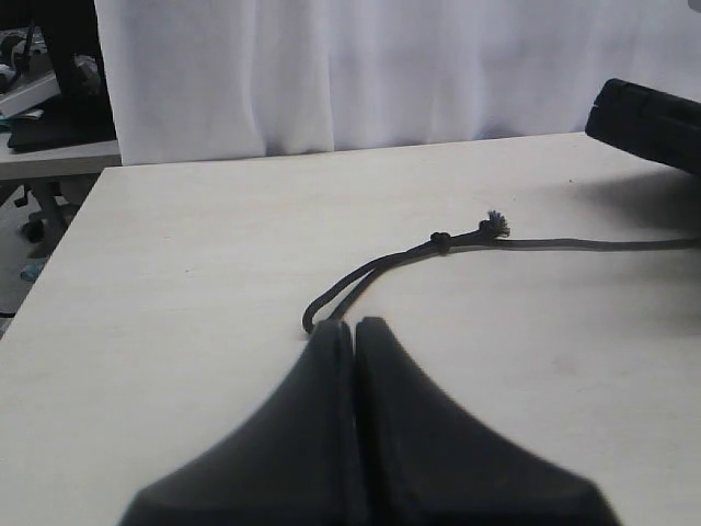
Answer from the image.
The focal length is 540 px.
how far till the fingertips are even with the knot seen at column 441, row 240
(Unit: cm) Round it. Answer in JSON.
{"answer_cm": 36}
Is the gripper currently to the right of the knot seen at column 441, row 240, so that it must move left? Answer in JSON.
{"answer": false}
